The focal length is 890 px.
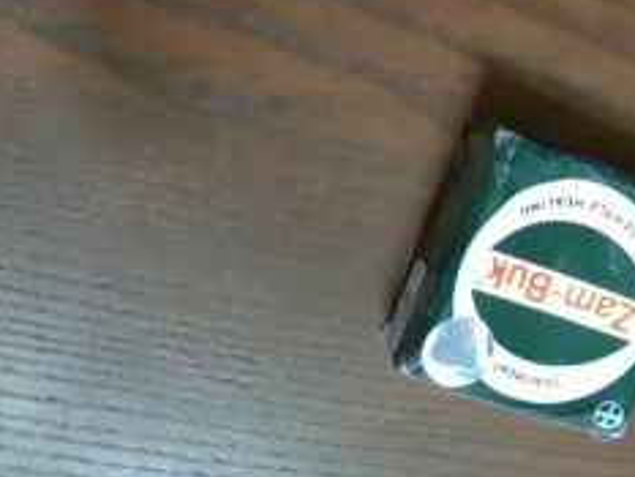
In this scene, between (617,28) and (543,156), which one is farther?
(617,28)

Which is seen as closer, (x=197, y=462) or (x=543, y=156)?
(x=543, y=156)

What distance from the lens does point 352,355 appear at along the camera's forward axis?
0.23m

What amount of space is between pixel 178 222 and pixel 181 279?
14 millimetres

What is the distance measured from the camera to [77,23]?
0.21 meters

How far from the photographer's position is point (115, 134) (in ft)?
0.69

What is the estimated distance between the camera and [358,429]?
0.23 meters

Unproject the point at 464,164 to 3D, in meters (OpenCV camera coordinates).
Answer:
(0.036, -0.018, 0.215)

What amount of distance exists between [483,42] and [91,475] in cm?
14.7

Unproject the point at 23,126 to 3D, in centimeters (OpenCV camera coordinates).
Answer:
(-6.6, -2.5, 20.8)

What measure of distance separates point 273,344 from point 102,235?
0.05 m

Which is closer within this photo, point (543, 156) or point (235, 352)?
point (543, 156)

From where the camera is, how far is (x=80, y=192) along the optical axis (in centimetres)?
21.3

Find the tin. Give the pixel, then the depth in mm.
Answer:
(551, 287), 206 mm

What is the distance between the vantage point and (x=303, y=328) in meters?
0.23

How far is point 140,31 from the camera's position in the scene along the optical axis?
0.21 meters

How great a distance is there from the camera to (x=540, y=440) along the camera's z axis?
24.3cm

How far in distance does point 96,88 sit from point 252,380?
80mm
